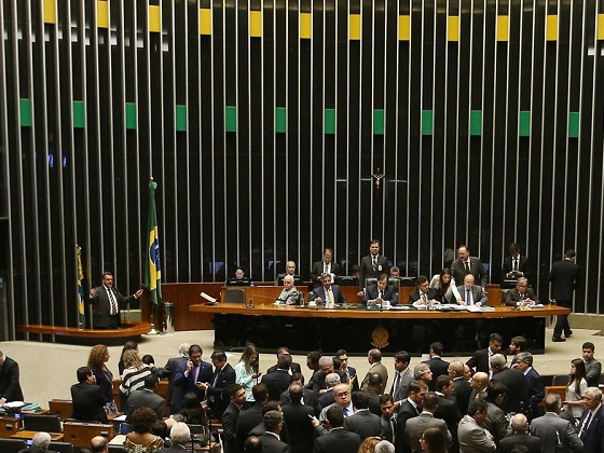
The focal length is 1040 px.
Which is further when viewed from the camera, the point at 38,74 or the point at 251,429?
the point at 38,74

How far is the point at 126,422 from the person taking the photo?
31.9ft

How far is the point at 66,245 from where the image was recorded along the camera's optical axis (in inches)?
695

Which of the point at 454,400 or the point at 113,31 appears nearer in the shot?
the point at 454,400

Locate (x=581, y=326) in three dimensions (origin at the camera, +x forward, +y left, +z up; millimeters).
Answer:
(17819, -4894, -1731)

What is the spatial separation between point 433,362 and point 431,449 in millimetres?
3405

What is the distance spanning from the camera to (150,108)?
61.3 feet

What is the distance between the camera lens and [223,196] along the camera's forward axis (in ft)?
62.6

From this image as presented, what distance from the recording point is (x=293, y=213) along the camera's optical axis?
1925 centimetres

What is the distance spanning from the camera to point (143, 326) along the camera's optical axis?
1635cm

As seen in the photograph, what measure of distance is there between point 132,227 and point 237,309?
400 centimetres

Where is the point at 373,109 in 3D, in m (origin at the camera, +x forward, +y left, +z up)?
(19.30, -1.33, 2.11)

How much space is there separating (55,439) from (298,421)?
285 cm

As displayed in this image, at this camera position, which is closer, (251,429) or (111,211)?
(251,429)

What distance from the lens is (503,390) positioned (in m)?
8.73

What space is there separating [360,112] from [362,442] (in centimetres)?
1245

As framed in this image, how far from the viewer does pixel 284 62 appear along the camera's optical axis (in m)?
19.2

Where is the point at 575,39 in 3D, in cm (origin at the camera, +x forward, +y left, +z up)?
(1847, -484, 329)

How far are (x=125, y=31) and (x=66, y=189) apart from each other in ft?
9.53

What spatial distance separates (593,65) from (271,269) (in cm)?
679

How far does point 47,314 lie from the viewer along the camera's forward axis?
17463 millimetres
